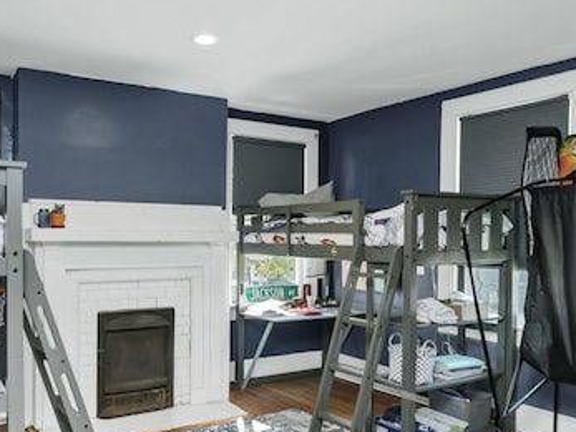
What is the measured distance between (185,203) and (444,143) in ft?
6.43

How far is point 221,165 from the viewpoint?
4298mm

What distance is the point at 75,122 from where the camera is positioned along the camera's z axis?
366 centimetres

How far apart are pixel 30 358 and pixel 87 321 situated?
42 centimetres

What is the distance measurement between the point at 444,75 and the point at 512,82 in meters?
0.43

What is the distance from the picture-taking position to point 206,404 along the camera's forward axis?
389 cm

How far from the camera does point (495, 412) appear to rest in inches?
136

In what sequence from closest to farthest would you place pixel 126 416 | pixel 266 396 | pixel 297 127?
pixel 126 416 → pixel 266 396 → pixel 297 127

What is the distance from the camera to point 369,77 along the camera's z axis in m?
3.96

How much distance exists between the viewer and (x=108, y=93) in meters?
3.81

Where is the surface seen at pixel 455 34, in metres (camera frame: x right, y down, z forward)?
(0.87, -0.95, 3.16)

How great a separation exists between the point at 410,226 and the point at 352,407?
1.67 metres

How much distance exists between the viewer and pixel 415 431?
125 inches

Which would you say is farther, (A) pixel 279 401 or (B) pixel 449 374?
(A) pixel 279 401

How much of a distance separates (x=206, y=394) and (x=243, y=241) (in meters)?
1.30

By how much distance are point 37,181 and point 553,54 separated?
3229mm

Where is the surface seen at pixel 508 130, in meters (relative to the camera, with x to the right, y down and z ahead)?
(1.46, -0.56, 3.96)

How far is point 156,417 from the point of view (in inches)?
141

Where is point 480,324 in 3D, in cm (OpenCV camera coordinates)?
(101, 59, 304)

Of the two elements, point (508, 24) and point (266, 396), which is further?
point (266, 396)

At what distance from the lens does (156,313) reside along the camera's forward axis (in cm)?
378

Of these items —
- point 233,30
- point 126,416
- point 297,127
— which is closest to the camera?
point 233,30

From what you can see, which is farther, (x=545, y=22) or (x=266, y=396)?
(x=266, y=396)
